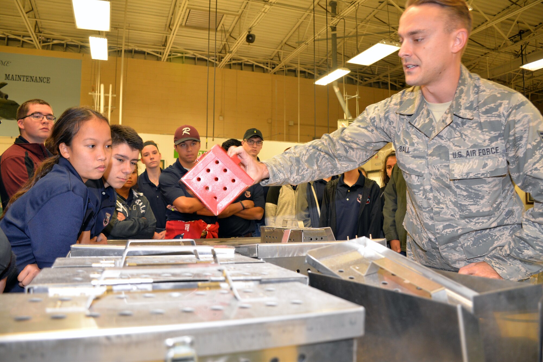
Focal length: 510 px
Find the distance between the red drawstring bag and the camera. (in m) Return JSON. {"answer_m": 3.02}
Figure out whether the person wearing eyeglasses at (254, 151) or the red sheet metal part is nearer the camera. Return JSON. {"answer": "red sheet metal part"}
How far away from the viewer does the student in navy polo shirt at (110, 182) sit (m)? Return JSON. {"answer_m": 2.66}
